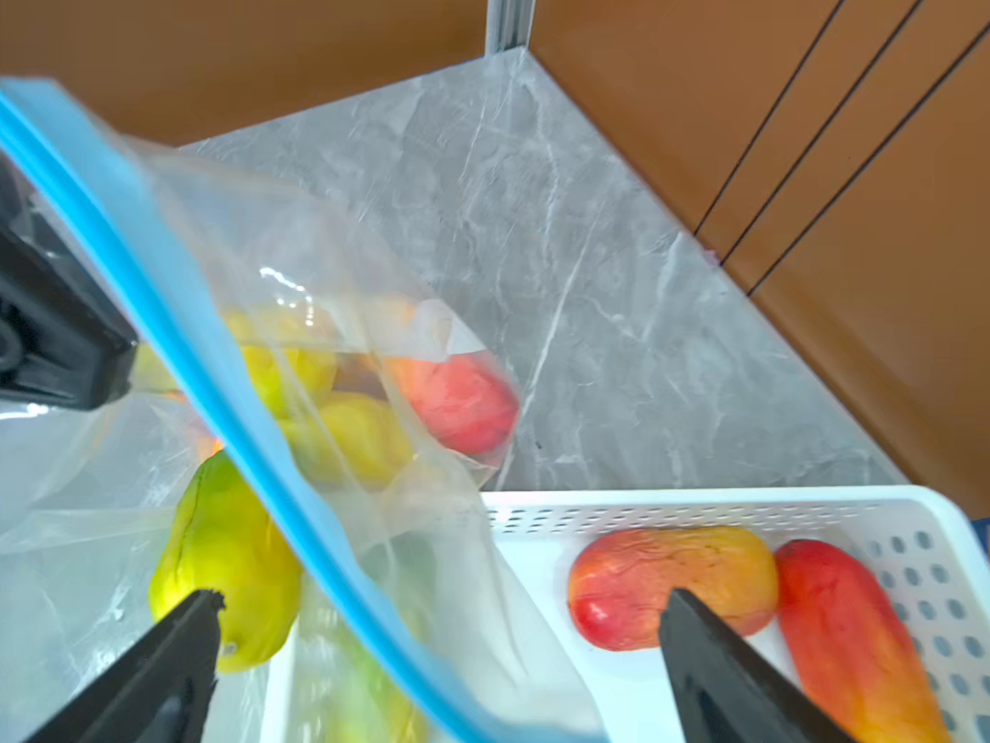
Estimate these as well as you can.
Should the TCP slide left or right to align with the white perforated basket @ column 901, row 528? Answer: right
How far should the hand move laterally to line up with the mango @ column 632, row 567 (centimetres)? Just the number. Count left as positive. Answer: -10.4
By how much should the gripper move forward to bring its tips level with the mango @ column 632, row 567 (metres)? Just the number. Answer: 0.122
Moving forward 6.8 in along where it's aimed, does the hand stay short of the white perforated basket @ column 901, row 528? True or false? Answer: false
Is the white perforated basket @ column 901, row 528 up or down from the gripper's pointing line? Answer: down
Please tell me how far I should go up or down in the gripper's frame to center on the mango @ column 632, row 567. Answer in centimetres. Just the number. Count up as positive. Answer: -13.3
